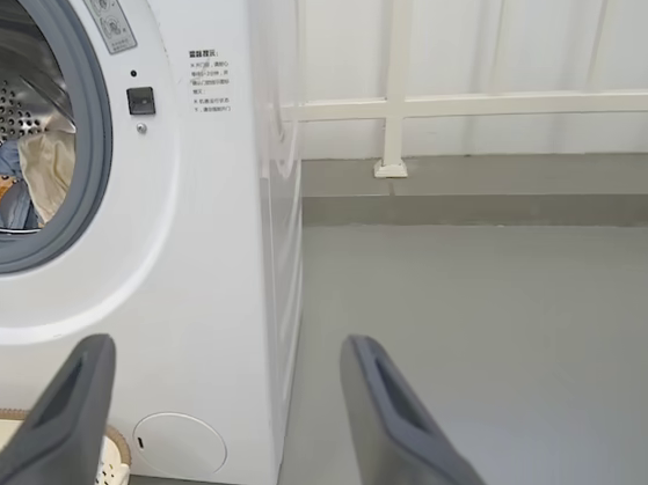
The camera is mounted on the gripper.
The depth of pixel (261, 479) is 59.8 centimeters.
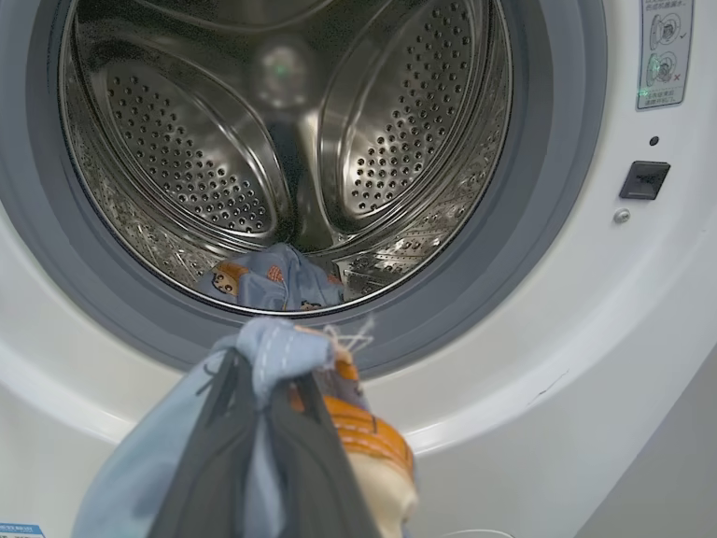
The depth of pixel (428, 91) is 55.8 centimeters.
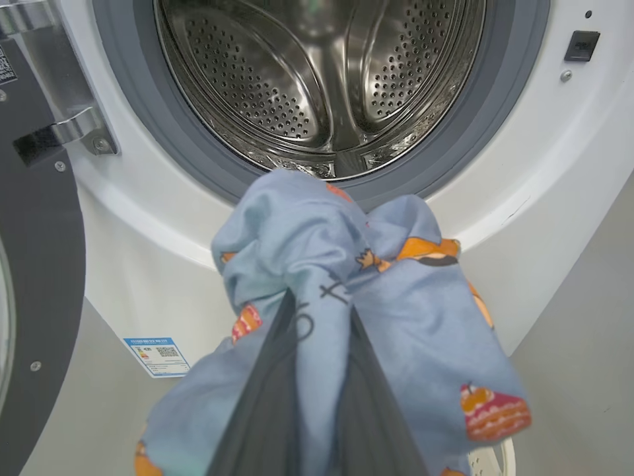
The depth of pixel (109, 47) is 21.8 centimeters.
